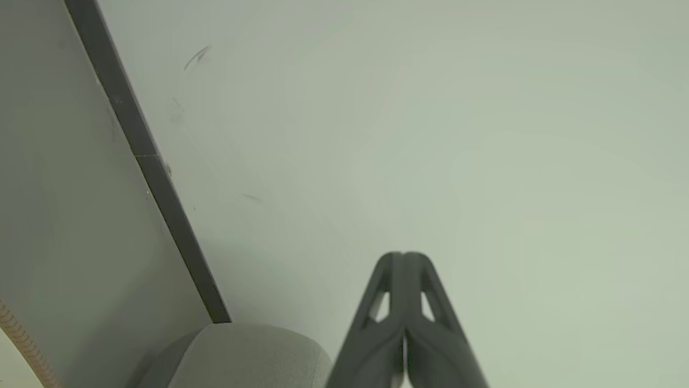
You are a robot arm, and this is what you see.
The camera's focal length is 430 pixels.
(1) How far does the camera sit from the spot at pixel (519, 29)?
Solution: 65.9 cm
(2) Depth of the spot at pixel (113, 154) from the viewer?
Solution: 83.4 cm
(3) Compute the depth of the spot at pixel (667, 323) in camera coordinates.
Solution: 81.6 cm
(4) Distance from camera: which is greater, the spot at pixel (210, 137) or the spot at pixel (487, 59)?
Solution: The spot at pixel (210, 137)
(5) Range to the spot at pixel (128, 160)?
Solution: 86.6 cm
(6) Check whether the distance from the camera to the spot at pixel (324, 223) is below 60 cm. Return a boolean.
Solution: False
